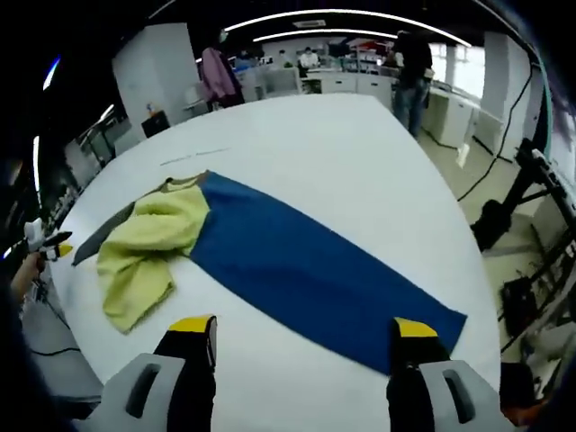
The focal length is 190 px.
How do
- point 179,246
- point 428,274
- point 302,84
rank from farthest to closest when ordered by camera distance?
1. point 302,84
2. point 179,246
3. point 428,274

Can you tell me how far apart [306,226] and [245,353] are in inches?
6.16

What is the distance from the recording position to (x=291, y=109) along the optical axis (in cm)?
54.6

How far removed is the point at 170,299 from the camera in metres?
0.189

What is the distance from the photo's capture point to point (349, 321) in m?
0.153

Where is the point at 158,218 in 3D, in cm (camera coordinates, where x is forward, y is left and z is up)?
(25.5, 23.1, 2.1)

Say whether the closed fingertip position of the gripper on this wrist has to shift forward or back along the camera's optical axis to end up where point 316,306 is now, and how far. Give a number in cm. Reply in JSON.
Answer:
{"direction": "forward", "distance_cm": 4.0}

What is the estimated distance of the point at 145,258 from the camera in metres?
0.221

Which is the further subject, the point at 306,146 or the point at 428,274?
the point at 306,146

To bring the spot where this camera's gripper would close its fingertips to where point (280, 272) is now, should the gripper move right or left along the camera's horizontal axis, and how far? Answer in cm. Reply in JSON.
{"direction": "left", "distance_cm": 3.0}

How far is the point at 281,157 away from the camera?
0.341 metres

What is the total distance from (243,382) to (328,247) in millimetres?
165

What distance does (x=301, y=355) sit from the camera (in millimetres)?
143

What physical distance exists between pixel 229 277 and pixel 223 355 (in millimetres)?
87

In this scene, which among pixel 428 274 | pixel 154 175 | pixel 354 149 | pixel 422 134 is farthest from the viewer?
pixel 422 134

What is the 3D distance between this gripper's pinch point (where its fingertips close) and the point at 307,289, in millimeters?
52

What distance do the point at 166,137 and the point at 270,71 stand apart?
1628mm

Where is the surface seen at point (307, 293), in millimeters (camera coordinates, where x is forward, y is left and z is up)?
(177, -9, -61)

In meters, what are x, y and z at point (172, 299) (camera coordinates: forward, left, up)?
(0.189, 0.156, -0.085)

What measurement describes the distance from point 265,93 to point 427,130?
2.341 metres

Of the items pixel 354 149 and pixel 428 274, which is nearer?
pixel 428 274

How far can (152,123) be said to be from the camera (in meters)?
1.751

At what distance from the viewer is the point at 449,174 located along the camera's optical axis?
150.2 centimetres

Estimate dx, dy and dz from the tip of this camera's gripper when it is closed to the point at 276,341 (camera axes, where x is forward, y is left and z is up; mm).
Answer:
(26, 31, -46)

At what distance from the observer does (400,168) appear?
27.8 centimetres

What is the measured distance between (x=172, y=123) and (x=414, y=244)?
10.195ft
